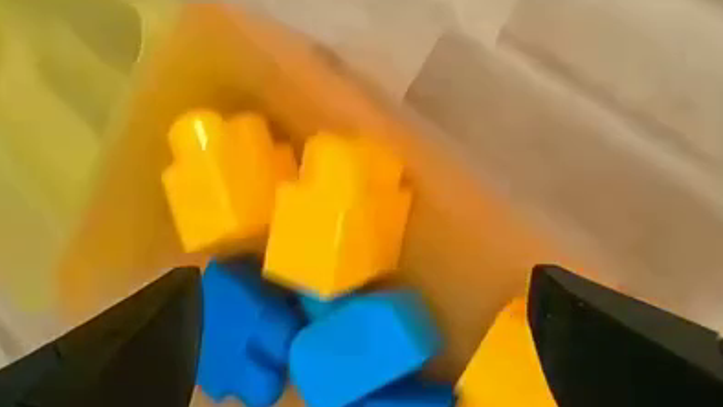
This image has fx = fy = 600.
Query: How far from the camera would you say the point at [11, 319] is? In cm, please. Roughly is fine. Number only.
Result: 44
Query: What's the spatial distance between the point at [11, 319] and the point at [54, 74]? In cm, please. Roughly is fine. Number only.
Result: 19
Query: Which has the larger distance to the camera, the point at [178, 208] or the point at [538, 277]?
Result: point at [178, 208]
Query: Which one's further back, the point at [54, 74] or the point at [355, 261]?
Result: point at [54, 74]
